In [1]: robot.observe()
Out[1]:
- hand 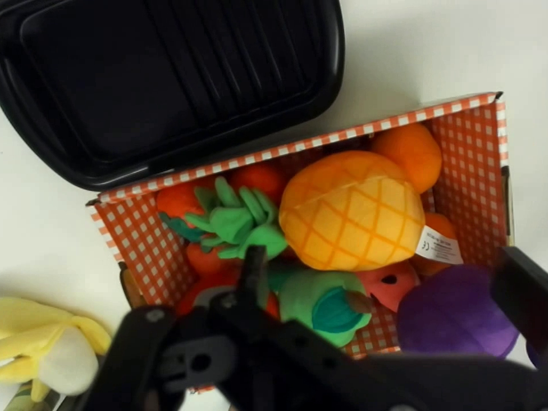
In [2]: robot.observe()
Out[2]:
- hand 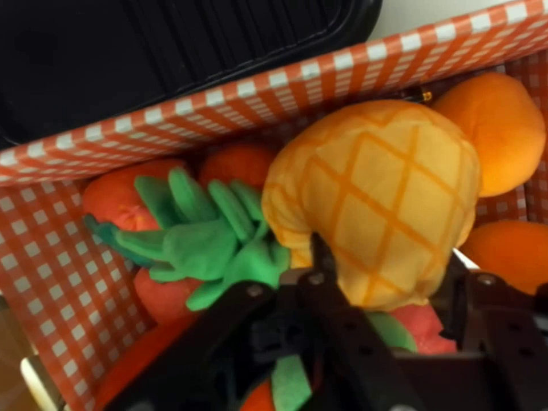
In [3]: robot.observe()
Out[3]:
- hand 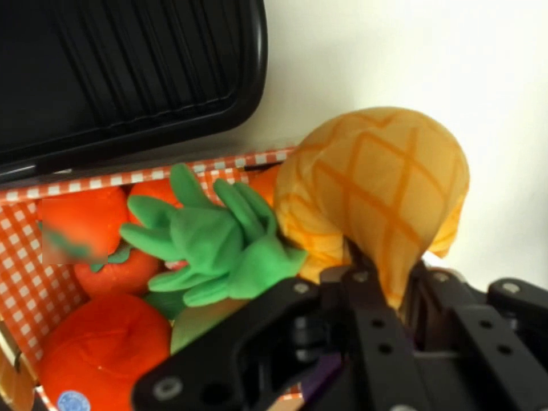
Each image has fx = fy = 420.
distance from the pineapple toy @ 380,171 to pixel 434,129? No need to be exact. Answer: 3 centimeters
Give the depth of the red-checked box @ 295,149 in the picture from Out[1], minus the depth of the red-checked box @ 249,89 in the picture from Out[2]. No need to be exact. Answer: 12 centimeters
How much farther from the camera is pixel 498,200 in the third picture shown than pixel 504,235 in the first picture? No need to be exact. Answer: 6 centimeters
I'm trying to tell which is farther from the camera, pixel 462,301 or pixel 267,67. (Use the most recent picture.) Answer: pixel 267,67
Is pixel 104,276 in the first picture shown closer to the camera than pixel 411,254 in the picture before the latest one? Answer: no
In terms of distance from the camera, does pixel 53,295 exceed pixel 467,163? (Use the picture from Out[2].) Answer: yes
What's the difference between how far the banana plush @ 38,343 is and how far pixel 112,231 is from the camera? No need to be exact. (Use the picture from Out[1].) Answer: 10 centimeters
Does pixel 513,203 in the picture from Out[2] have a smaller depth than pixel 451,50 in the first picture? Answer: yes
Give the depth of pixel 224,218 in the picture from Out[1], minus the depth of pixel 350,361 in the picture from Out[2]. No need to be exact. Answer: 20 centimeters
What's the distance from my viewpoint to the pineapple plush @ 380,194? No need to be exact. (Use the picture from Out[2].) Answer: 14 centimeters
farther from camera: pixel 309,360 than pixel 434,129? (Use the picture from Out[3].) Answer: no
